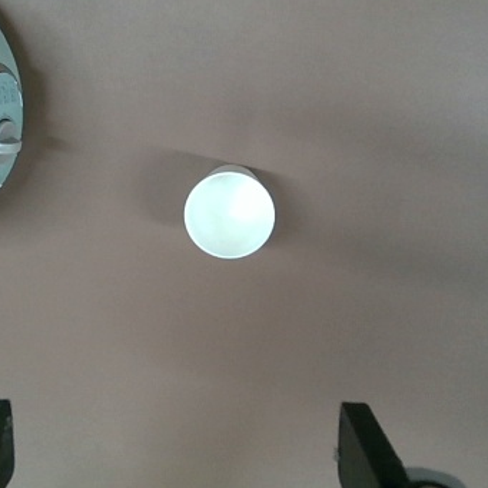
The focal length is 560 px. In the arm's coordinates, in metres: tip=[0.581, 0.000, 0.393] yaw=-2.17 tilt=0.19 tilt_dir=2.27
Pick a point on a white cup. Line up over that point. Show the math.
White cup: at (229, 212)
Going straight down, the gripper lands at: (217, 194)
Offset right in the picture ≈ 0.010 m
Offset up in the picture ≈ -0.016 m
Picture right, in the arm's axes = (cos(yaw), sin(yaw)) = (cos(-2.17), sin(-2.17)) = (-0.564, -0.826)
Picture up, in the arm's axes = (-sin(yaw), cos(yaw)) = (0.826, -0.564)
Move = offset right × picture right + offset up × picture up = 0.010 × (-0.564, -0.826) + (-0.016) × (0.826, -0.564) = (-0.019, 0.001) m
Target = tip + move = (0.581, 0.000) + (-0.019, 0.001) = (0.562, 0.001) m
Distance to move = √((-0.019)² + 0.001²) = 0.019 m
Lined up before the move (within 0.02 m)? 0.019 < 0.02, so yes
